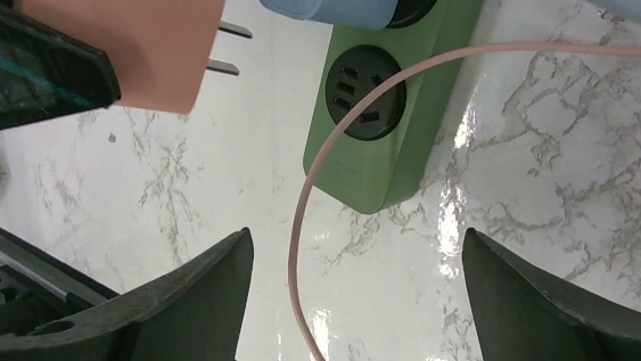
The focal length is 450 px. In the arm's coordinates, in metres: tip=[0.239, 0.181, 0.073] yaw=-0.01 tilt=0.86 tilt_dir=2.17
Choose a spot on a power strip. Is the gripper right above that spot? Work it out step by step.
Power strip: at (372, 170)
Going straight down, the gripper lands at: (435, 202)
Offset right in the image ≈ -0.014 m
Offset up in the image ≈ 0.019 m
Image right, in the arm's axes = (cos(yaw), sin(yaw)) = (cos(-0.01), sin(-0.01)) = (1.000, -0.010)
Image up, in the arm's axes = (-sin(yaw), cos(yaw)) = (0.010, 1.000)
Move = offset right · image right + offset up · image up = -0.014 · (1.000, -0.010) + 0.019 · (0.010, 1.000) = (-0.014, 0.019) m
New position = tip + move = (0.239, 0.181) + (-0.014, 0.019) = (0.225, 0.200) m
Length of the move = √((-0.014)² + 0.019²) = 0.024 m
Lined up (within 0.02 m)? 0.024 ≥ 0.02, so no
